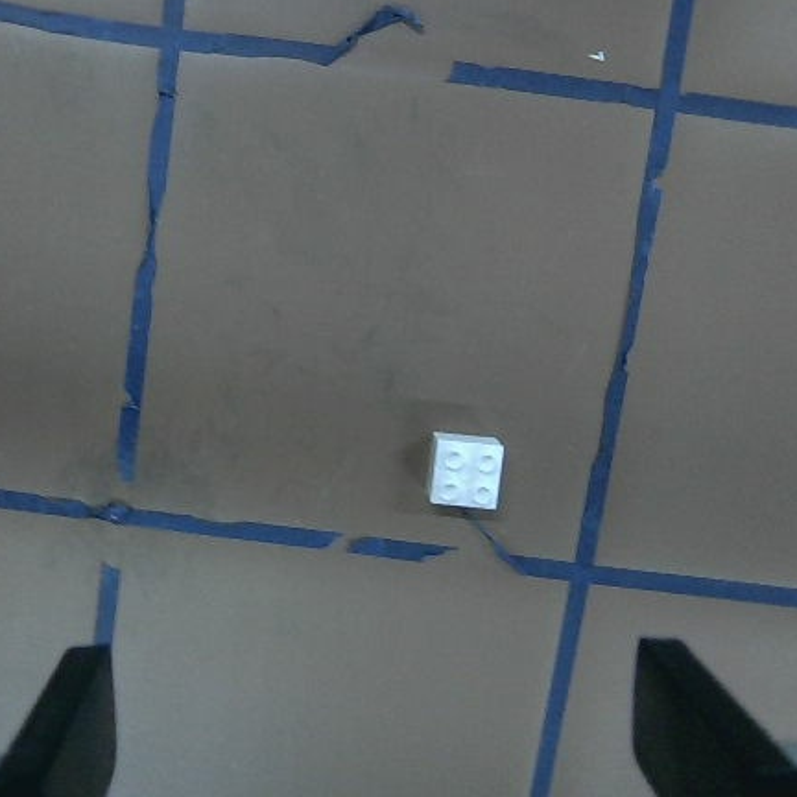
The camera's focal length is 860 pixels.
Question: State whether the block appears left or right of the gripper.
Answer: right

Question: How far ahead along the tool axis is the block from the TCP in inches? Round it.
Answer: about 10 inches

